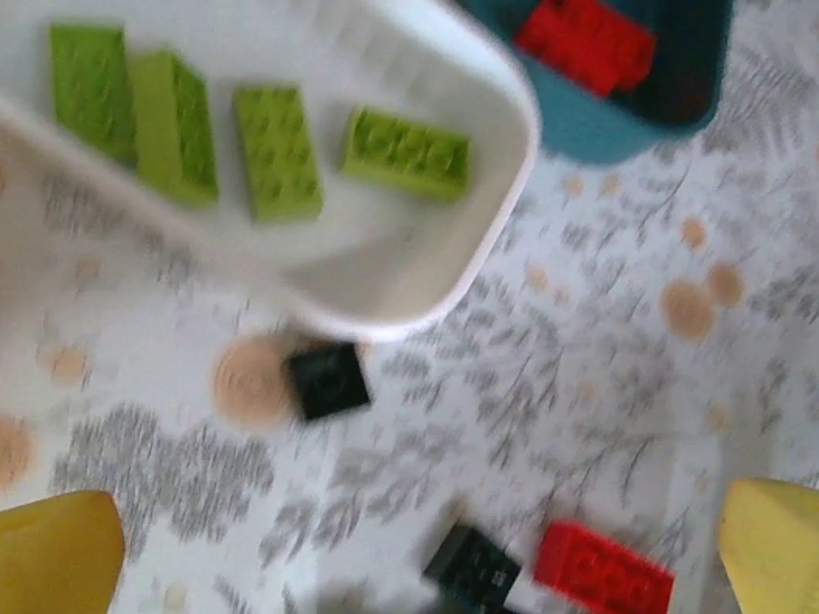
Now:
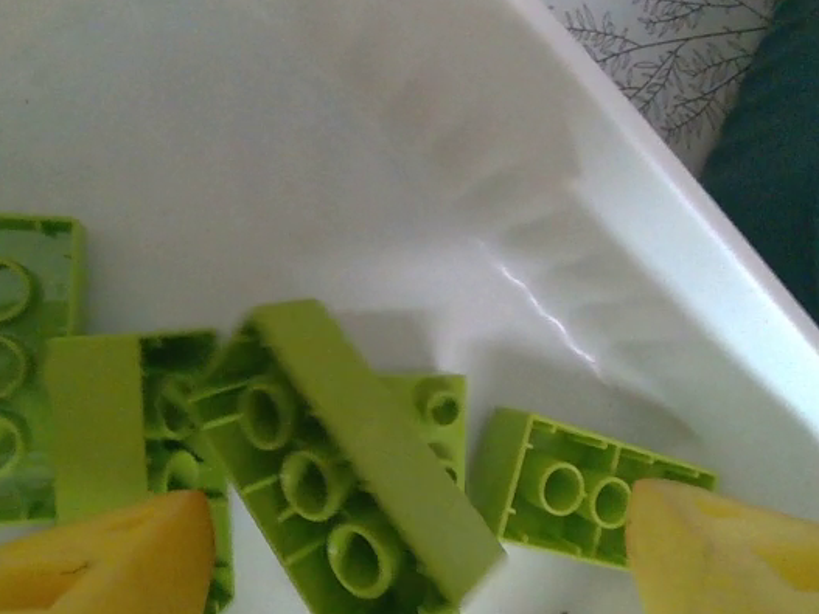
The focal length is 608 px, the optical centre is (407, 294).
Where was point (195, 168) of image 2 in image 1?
[172, 18]
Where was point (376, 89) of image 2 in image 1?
out of view
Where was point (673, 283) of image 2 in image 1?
[404, 22]
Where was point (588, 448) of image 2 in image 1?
[393, 124]
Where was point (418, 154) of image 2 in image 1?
[283, 8]
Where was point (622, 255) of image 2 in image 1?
[382, 19]
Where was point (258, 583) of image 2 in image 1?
[232, 204]
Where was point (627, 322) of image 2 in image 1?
[403, 68]
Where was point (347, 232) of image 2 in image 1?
[253, 46]
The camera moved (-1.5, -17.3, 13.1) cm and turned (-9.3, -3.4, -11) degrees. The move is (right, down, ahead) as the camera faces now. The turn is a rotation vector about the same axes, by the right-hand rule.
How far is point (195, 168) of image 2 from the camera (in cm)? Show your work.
In image 1: (172, 18)
Lens distortion: small
With the camera's turn undone = (172, 18) rotated by (9.3, 3.4, 11) degrees = (262, -146)
Parallax in y = -146 − 168 = -314 px
Pixels from centre = -146 − 294 = -440 px
Depth = (focal length × move down − pixels from centre × move ahead) ÷ parallax = (608 × (-17.3) − (-440) × 13.1) ÷ (-314) = (-10518.4 − (-5764)) ÷ (-314) = -4754.4 ÷ (-314) = 15.1 cm
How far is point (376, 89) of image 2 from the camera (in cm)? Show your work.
In image 1: out of view, so can't triangulate
Depth by eye ≈ 15.4 cm
